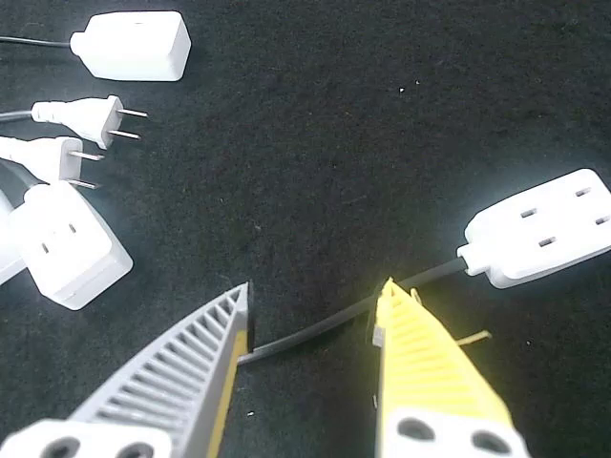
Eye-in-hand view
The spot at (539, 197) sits 6 in from the camera.
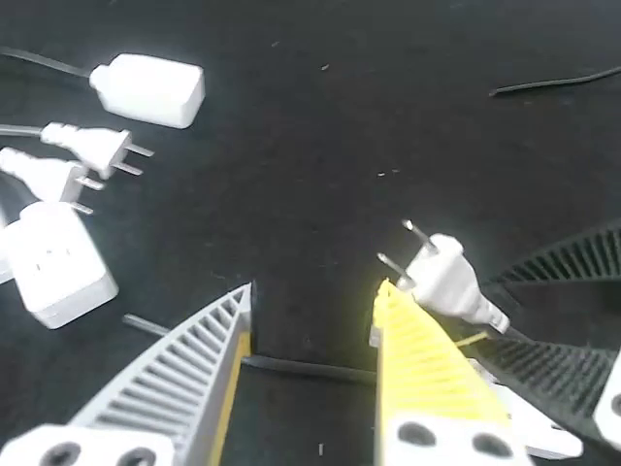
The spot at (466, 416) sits 3 in from the camera.
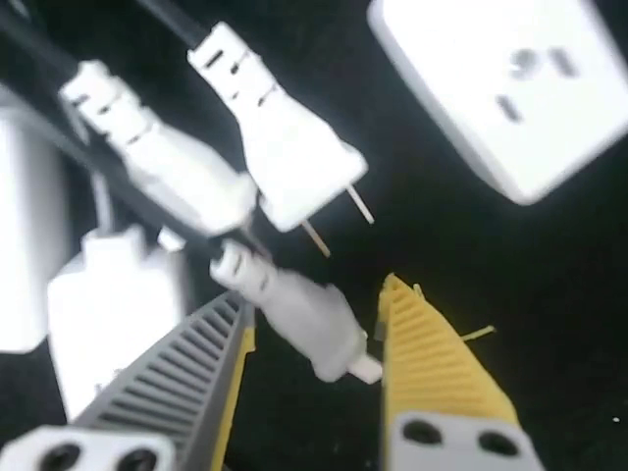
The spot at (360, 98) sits 4 in from the camera.
